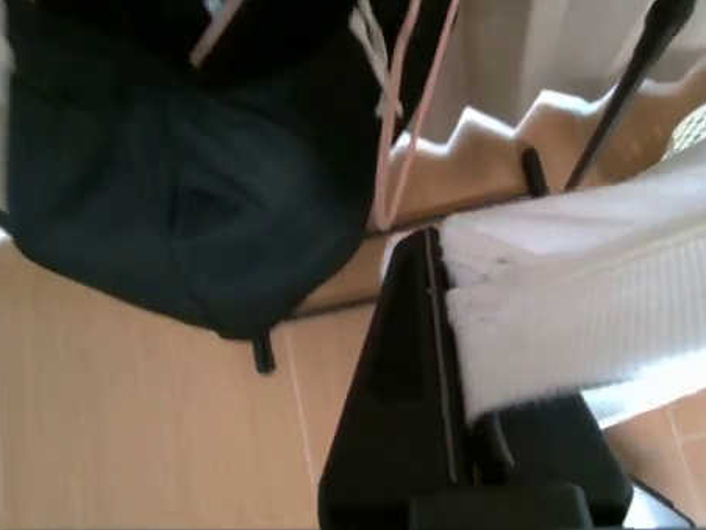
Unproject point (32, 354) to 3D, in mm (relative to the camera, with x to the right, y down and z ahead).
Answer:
(-847, 236, 1447)

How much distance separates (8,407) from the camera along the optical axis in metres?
1.430

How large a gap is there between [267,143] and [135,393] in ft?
3.864

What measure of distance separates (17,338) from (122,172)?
4.636 feet

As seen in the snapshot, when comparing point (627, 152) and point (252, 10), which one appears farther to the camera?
point (627, 152)

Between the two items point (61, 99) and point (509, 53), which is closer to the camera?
point (61, 99)

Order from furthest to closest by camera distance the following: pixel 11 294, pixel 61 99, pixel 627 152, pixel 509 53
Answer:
pixel 11 294 > pixel 627 152 > pixel 509 53 > pixel 61 99

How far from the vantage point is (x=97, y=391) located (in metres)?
1.381

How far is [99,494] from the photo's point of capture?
1.319 meters

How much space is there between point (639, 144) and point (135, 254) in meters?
1.246

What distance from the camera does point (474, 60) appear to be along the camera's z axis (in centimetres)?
99.0

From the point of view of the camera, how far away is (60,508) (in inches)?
52.56

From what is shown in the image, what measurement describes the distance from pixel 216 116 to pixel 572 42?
910mm

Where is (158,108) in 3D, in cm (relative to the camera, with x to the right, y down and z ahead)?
(-11.1, -9.1, 30.9)

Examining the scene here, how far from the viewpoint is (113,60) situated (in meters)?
0.277

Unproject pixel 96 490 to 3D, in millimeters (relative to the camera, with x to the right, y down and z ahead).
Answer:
(-628, 553, 1323)

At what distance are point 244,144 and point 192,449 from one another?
3.664 feet

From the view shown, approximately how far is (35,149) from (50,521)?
138.6 centimetres

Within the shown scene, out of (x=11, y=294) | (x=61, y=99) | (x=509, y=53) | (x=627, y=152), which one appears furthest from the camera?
(x=11, y=294)

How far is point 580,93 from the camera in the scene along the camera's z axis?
1.165 meters

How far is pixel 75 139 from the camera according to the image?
0.280 meters

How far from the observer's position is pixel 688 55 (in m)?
1.063

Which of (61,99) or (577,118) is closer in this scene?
(61,99)
